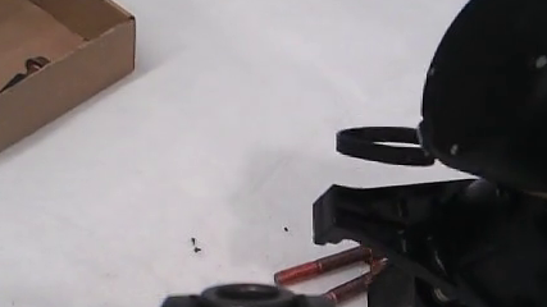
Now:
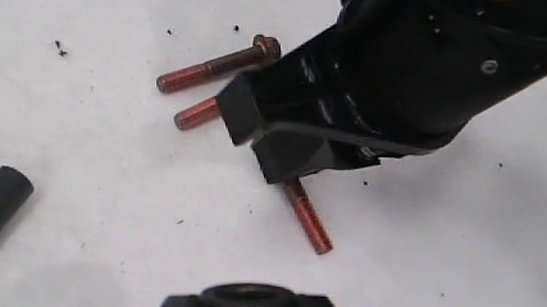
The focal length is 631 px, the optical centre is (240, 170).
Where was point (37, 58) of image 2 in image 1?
[177, 254]
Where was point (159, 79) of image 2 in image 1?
[276, 275]
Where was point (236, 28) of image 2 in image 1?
hidden
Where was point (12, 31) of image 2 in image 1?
[157, 229]
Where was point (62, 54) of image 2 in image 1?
[196, 250]
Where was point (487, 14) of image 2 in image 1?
moved
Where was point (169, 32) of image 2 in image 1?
[286, 229]
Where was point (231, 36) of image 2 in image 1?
hidden
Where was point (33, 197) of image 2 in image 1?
out of view
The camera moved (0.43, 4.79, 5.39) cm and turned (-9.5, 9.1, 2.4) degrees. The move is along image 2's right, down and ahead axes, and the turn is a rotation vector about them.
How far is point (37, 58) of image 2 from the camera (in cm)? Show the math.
Same point in image 1: (177, 254)
Lens distortion: small
Without the rotation = (177, 254) rotated by (9.5, -9.1, -2.4) degrees = (76, 154)
Parallax in y = 154 - 58 = 96 px
Pixels from centre = 154 - 170 = -16 px
Depth = (focal length * move down - pixels from centre * move ahead) / parallax = (631 * 4.79 - (-16) * 5.39) / 96 = (3022.49 - (-86.24)) / 96 = 3108.73 / 96 = 32.4 cm
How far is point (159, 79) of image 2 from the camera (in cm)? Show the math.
Same point in image 1: (276, 275)
Lens distortion: small
Without the rotation = (276, 275) rotated by (9.5, -9.1, -2.4) degrees = (178, 170)
Parallax in y = 170 - 79 = 91 px
Pixels from centre = 170 - 170 = 0 px
Depth = (focal length * move down - pixels from centre * move ahead) / parallax = (631 * 4.79 - 0 * 5.39) / 91 = (3022.49 - 0) / 91 = 3022.49 / 91 = 33.2 cm
